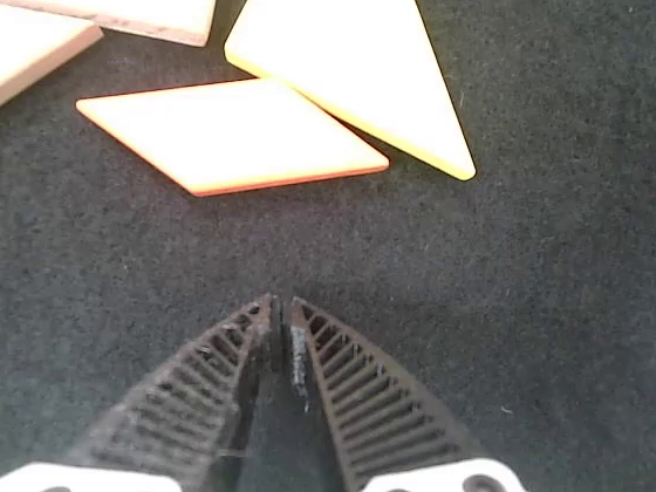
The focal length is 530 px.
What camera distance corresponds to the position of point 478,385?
130 mm

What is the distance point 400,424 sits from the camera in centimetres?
9.0

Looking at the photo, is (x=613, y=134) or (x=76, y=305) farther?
(x=613, y=134)

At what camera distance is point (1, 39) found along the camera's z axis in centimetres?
12.1

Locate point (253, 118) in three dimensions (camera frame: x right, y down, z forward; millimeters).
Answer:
(-17, -29, 120)

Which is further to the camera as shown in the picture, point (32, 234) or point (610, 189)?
point (610, 189)

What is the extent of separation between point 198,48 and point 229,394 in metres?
0.086

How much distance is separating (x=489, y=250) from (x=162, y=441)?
3.46 inches

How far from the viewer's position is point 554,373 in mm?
133

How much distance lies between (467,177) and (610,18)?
0.212 feet

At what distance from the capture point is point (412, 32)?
0.427ft

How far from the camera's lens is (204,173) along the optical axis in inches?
4.60

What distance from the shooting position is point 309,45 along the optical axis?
12.4 centimetres

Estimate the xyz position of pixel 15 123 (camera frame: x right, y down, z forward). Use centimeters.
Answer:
(-7.4, -2.9, 12.5)

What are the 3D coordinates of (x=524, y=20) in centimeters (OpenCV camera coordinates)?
(5.2, -6.0, 14.3)

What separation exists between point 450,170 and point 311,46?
4.5 centimetres

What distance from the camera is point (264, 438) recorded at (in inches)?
5.01

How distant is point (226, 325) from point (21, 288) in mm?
49

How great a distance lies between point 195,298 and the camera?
124 millimetres

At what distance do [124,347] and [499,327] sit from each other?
3.52 inches
